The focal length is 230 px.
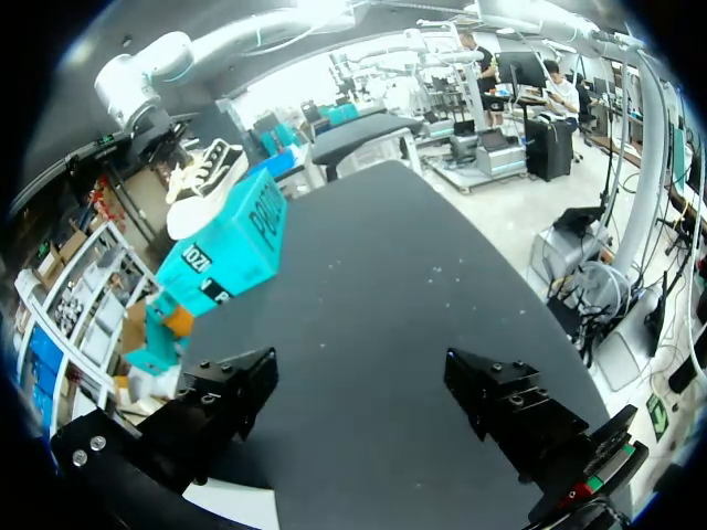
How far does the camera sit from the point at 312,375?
28.5 cm

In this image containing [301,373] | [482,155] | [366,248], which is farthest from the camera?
[482,155]

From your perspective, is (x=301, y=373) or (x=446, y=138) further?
(x=446, y=138)

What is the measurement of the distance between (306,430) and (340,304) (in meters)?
0.193

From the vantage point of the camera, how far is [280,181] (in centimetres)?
135.1

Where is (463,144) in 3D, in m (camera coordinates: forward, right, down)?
(1.838, 0.982, -1.217)

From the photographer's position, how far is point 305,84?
3697 millimetres

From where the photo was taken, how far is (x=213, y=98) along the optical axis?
333.5 centimetres

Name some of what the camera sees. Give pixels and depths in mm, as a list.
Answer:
- shoe [206,183]: 304 mm

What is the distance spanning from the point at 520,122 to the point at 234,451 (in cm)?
329.3

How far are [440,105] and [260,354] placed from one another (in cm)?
421.1

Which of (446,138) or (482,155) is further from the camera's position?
(446,138)

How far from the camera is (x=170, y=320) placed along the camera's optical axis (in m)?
1.256

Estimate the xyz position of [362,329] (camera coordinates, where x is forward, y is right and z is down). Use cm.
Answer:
(31.1, 0.3, 7.9)

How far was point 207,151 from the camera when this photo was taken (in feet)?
0.998

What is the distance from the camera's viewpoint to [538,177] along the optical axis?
4.930 feet

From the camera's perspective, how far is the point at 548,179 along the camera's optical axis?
1.416m

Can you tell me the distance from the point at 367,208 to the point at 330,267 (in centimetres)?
19.6
